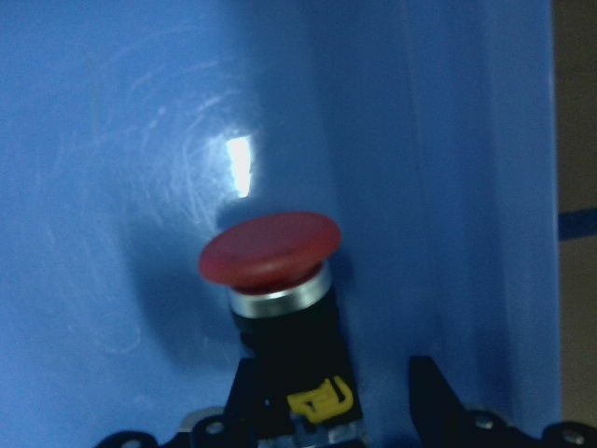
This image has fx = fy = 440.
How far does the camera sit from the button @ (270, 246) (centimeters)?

13.3 centimeters

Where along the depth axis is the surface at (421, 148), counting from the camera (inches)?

5.7 inches

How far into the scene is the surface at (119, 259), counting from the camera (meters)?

0.155 meters

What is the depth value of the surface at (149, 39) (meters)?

0.131 meters

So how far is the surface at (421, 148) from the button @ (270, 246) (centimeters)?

6.0 centimeters

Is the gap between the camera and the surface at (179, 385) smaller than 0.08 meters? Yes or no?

no

